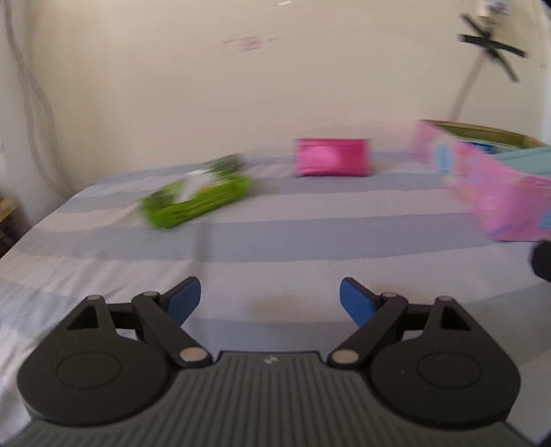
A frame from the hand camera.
shallower of the small magenta pouch at (x=332, y=157) and the green packet at (x=196, y=196):
the green packet
extra camera distance the striped cloth at (x=310, y=237) compared to the spot at (x=220, y=394):
0.170 m
est. distance the spot at (x=447, y=242) to the small magenta pouch at (x=332, y=157):
0.185 m
more distant: the spot at (x=137, y=38) or the spot at (x=424, y=231):
the spot at (x=137, y=38)
the spot at (x=238, y=35)/the spot at (x=269, y=344) farther from lens:
the spot at (x=238, y=35)
depth at the spot at (x=170, y=23):
0.324 m
depth to the spot at (x=447, y=242):
0.183 m
true distance the green packet at (x=196, y=196) to the striped cloth at (x=310, y=237):
0.127 m
